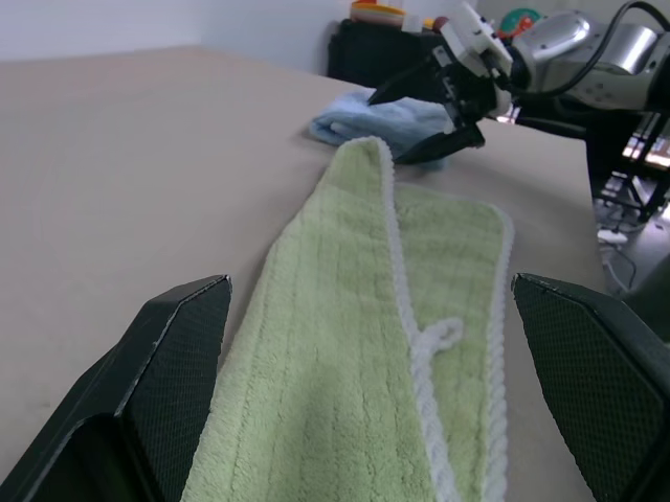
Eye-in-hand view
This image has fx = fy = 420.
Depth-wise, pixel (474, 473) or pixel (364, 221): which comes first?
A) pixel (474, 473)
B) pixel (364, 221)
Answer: A
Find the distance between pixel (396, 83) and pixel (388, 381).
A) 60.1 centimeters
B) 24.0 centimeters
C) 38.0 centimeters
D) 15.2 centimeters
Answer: C
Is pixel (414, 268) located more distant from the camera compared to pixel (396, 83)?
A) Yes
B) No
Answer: B
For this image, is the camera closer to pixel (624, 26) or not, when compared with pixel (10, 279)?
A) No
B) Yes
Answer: A
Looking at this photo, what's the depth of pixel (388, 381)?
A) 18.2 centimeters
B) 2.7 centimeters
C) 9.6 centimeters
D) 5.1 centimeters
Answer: A
